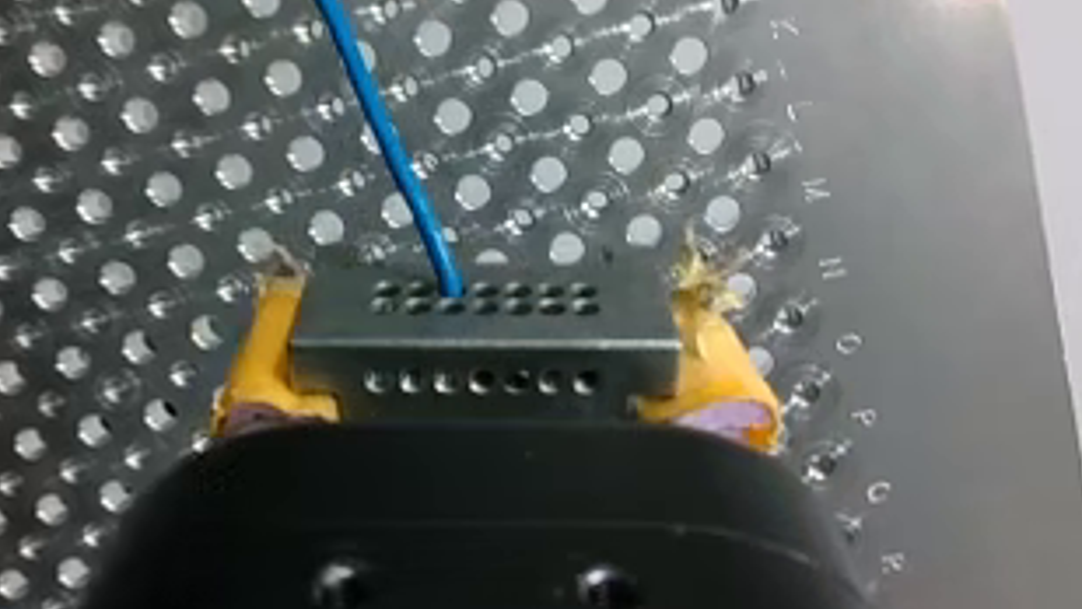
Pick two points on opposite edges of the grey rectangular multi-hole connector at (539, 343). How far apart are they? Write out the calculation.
True span ≈ 4.3 cm
Endpoints: (292, 343), (677, 343)
Span in the image = 677 - 292 = 385 px
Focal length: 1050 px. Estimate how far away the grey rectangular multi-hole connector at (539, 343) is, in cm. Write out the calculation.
Distance from the camera = focal length · true span / span in the image = 1050 · 4.3 / 385 = 11.7 cm
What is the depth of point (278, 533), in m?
0.08
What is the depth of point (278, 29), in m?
0.27
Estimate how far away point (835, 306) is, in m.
0.26
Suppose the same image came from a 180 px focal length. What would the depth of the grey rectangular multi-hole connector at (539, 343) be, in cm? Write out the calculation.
Distance from the camera = focal length · true span / span in the image = 180 · 4.3 / 385 = 2.0 cm
